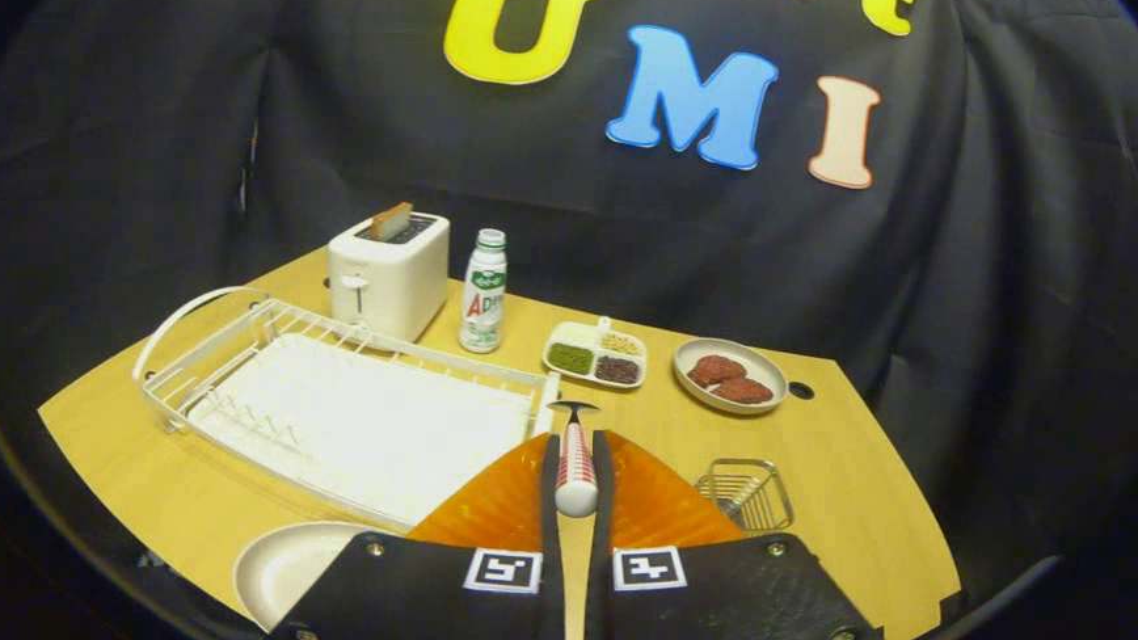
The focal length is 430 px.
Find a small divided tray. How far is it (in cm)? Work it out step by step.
Pixel: (599, 356)
Edges: (549, 338), (646, 360)
Span in pixels = √((646 − 549)² + (360 − 338)²) = 99 px
True span ≈ 15.9 cm
Distance = focal length × true span / span in pixels = 430 × 15.9 / 99 = 69.1 cm
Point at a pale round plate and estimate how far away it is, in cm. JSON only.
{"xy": [704, 346], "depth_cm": 72.7}
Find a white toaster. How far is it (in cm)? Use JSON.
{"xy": [390, 290], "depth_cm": 50.2}
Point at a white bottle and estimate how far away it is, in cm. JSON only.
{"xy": [488, 264], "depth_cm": 55.3}
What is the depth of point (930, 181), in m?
0.801
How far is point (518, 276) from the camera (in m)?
0.959
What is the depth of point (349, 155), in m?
0.837
